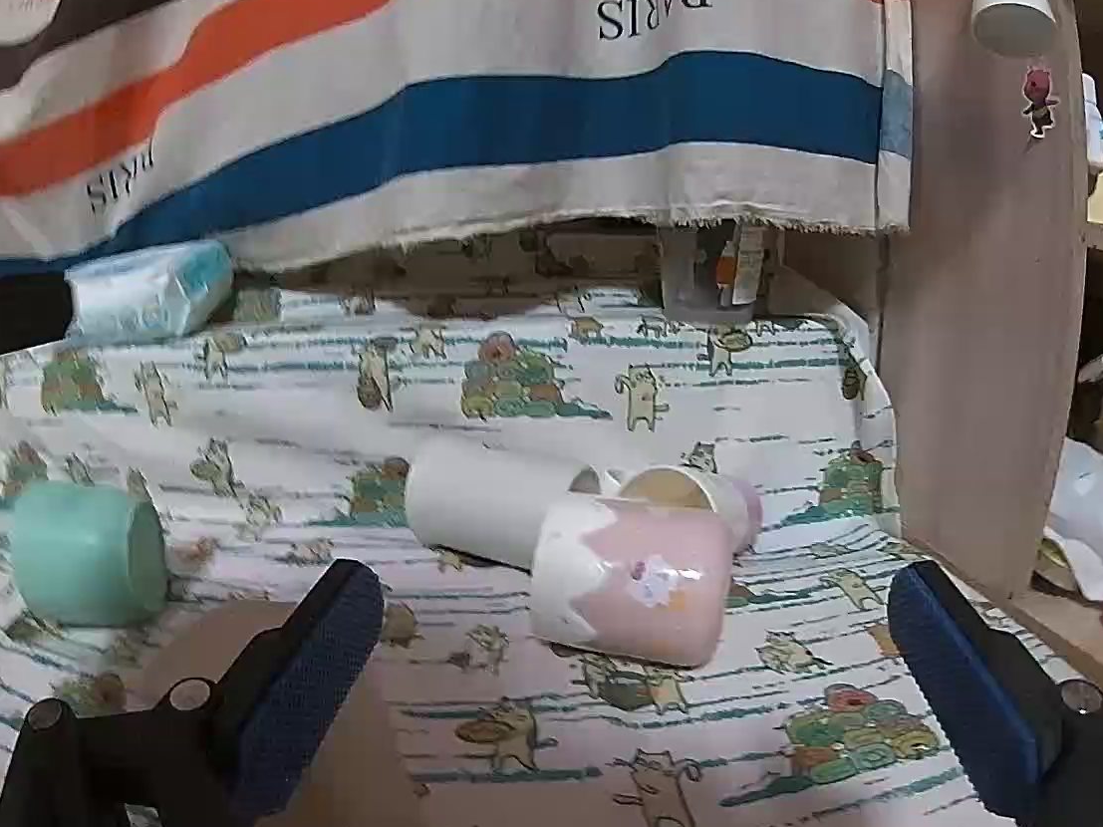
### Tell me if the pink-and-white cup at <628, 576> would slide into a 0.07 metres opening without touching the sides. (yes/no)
No.

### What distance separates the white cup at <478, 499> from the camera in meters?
0.369 metres.

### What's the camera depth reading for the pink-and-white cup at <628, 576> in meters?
0.273 metres.

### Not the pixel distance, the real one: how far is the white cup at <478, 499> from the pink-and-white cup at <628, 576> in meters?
0.135 metres.

